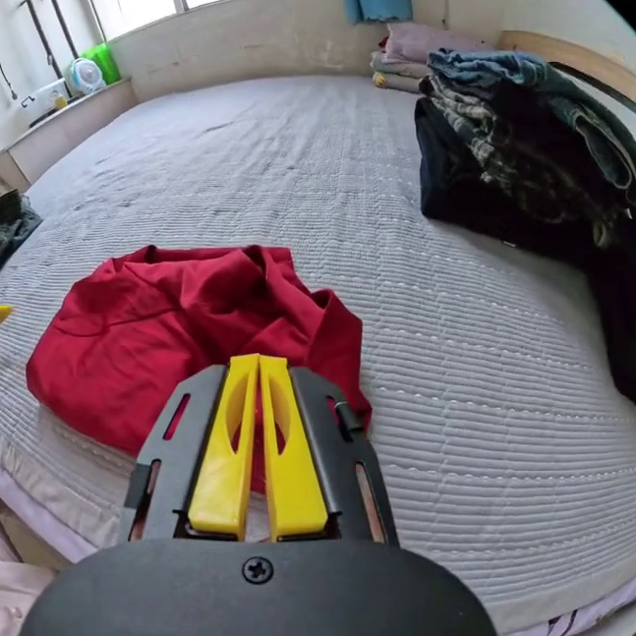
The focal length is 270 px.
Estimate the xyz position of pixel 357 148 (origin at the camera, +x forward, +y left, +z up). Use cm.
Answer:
(58.7, -10.4, 39.2)

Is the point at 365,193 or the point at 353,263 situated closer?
the point at 353,263

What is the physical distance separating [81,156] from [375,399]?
1517 millimetres

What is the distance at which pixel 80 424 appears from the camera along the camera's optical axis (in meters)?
0.191

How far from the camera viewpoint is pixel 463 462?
21.3 cm

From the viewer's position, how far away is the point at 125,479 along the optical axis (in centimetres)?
18.9

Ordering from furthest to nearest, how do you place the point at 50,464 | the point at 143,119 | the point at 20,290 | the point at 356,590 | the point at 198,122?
the point at 143,119 > the point at 198,122 > the point at 20,290 > the point at 50,464 > the point at 356,590

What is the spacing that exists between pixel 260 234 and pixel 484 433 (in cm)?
37.2

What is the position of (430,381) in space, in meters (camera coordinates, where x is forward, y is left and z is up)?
(0.259, -0.112, -0.059)

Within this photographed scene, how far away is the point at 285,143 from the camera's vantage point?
24.45 inches

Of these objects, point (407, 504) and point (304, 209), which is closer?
point (407, 504)

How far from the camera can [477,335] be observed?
0.294 meters

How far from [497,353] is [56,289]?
2.190 feet

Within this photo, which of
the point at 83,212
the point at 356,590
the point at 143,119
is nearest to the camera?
the point at 356,590

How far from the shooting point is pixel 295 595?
1.35 inches

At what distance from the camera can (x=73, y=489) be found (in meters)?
0.174

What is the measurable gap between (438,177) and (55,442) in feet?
2.094

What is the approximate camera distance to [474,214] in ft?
1.273

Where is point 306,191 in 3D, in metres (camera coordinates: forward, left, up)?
(0.471, 0.015, 0.227)

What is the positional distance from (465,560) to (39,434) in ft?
1.590

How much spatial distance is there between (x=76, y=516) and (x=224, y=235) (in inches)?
16.59

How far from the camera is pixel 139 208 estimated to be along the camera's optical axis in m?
0.471
